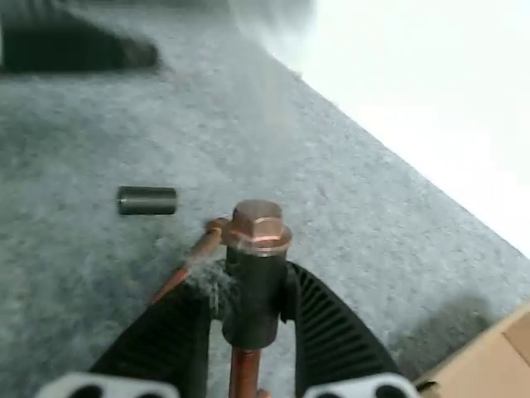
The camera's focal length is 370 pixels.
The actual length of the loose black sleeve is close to 0.035 m.
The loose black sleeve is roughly 0.017 m across.
